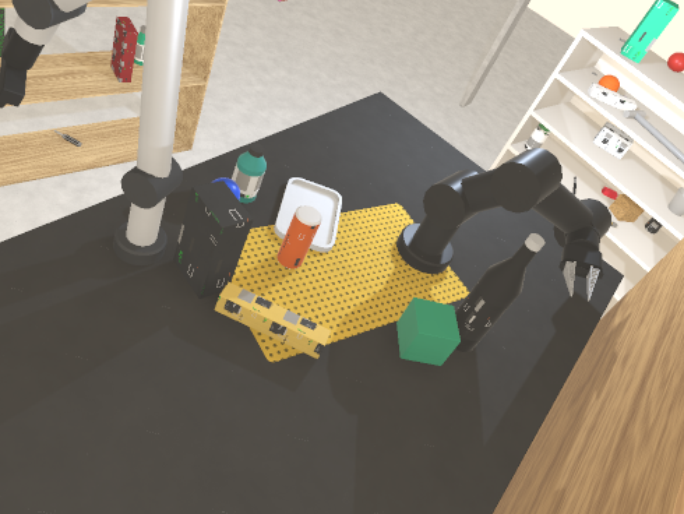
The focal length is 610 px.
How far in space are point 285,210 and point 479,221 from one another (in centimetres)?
54.0

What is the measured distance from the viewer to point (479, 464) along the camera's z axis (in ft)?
3.535

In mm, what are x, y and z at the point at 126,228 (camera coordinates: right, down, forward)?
(-386, -52, 1113)

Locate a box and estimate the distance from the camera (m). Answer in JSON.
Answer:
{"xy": [272, 320], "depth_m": 1.076}

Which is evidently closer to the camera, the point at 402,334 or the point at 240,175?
the point at 402,334

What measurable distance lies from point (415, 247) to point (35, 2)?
84.4 cm

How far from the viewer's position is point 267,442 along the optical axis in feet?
3.185

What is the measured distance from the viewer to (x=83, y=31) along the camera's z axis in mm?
2581

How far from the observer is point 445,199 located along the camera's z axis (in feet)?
4.078

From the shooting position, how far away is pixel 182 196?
126.5 centimetres

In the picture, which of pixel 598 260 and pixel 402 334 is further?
pixel 598 260

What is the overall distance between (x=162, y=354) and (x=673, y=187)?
2102 millimetres

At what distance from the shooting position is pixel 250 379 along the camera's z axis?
1035 mm

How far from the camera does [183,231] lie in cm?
108.5

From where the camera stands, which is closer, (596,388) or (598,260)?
(596,388)

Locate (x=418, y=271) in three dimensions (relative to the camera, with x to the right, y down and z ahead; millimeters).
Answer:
(171, 33, 1362)

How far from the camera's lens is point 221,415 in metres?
0.974

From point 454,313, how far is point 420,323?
88mm

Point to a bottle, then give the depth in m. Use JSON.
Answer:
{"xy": [494, 294], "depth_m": 1.126}
